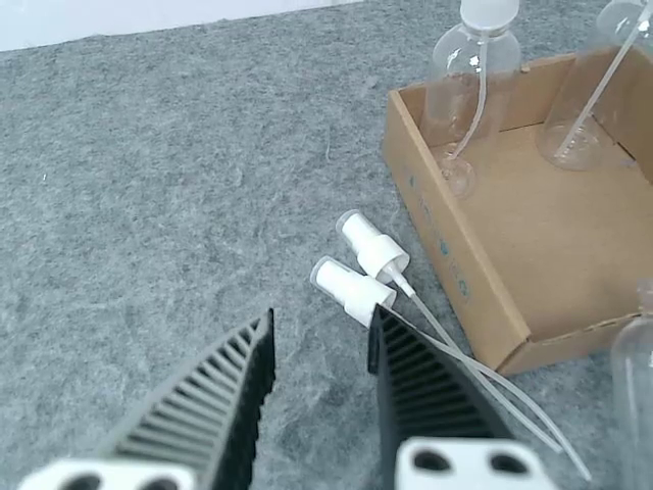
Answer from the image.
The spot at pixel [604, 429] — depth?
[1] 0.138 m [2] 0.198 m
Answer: [2]
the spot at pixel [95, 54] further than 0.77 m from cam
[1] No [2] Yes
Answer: [1]
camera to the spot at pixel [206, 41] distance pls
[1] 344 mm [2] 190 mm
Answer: [1]
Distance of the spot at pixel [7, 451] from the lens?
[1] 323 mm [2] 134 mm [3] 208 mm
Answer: [3]
